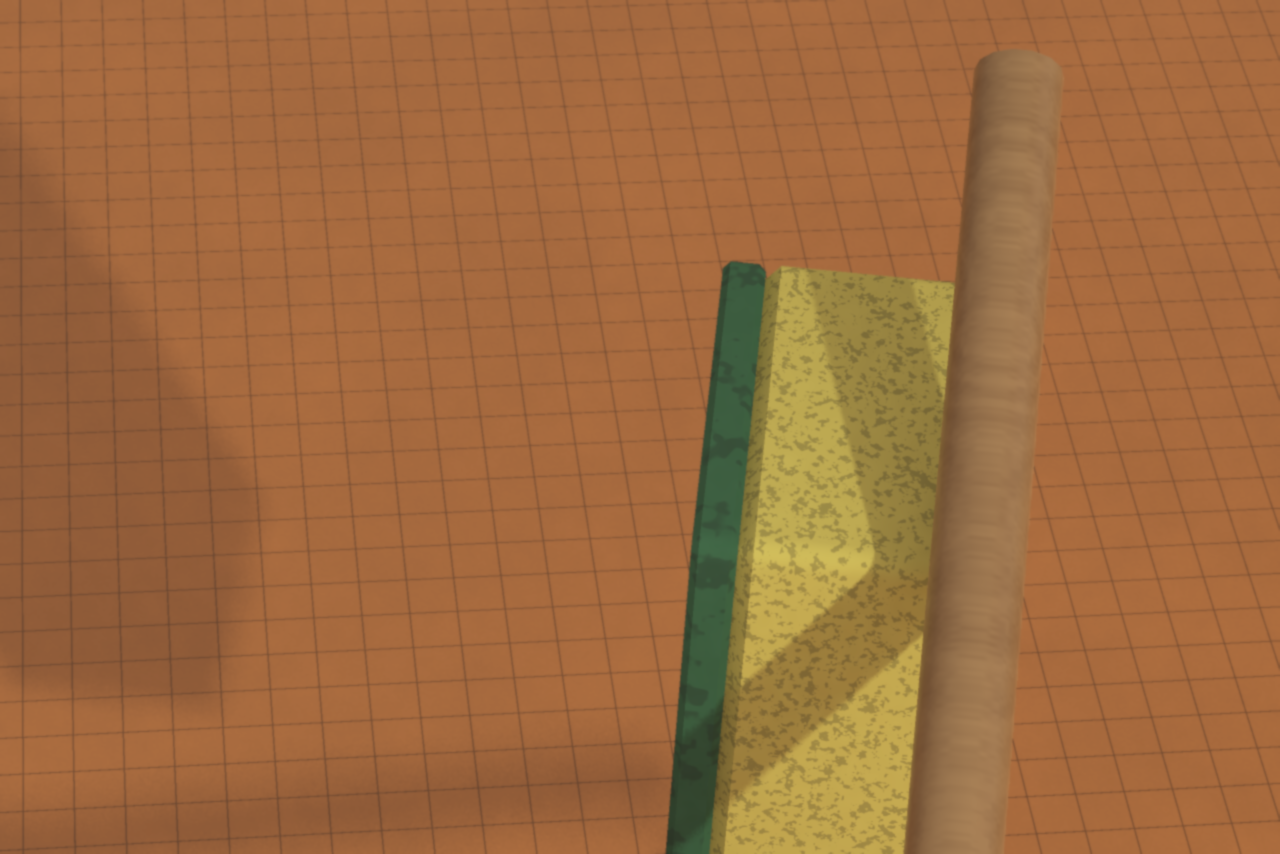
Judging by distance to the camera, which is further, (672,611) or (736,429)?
(672,611)

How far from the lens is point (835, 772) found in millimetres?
528

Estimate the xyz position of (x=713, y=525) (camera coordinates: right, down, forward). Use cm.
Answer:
(0.9, 1.3, 50.6)

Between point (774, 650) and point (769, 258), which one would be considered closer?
point (774, 650)

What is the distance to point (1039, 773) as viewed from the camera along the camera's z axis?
81.7 centimetres

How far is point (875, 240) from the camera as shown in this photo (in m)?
0.942

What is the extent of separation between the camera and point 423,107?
97.1 cm

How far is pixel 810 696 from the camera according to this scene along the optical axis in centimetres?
51.9

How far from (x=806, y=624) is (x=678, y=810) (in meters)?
0.040

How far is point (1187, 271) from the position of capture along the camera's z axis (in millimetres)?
940

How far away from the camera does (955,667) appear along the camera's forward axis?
1.579 feet

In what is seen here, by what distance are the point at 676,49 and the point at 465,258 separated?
0.323 feet

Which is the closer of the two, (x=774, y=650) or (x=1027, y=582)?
(x=774, y=650)

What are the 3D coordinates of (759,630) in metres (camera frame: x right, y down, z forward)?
(0.015, 0.026, 0.512)

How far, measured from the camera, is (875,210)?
3.120 ft

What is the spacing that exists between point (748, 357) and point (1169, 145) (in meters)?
0.464
